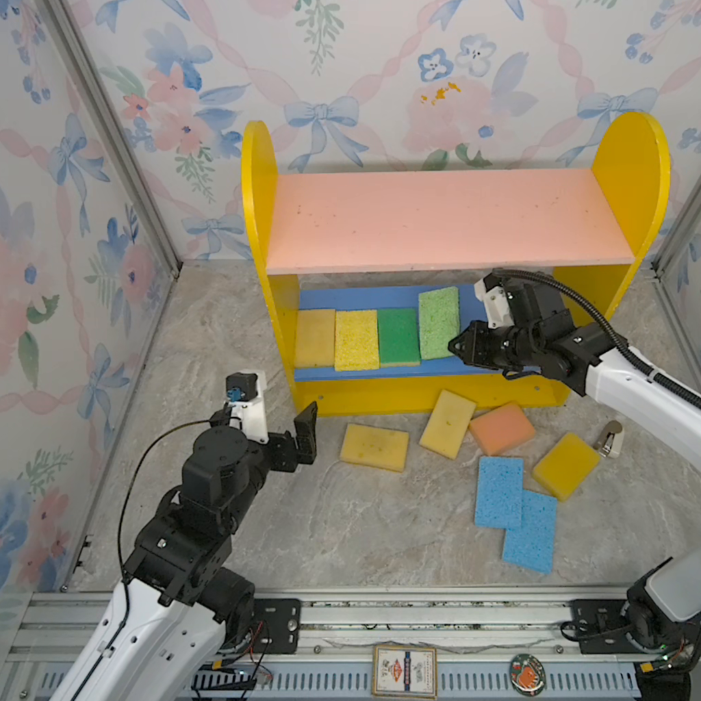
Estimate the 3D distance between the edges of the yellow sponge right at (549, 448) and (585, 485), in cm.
8.5
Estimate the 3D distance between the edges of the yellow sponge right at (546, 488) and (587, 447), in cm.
11.0
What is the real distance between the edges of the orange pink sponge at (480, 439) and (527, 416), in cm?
9.8
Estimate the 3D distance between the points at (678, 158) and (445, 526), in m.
0.860
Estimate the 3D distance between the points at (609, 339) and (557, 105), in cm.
58.9
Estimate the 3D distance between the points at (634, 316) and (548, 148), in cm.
42.0
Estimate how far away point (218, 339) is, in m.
1.091
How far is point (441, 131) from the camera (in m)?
1.010
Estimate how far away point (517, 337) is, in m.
0.706
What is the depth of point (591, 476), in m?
0.902
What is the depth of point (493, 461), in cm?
90.4
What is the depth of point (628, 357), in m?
0.563
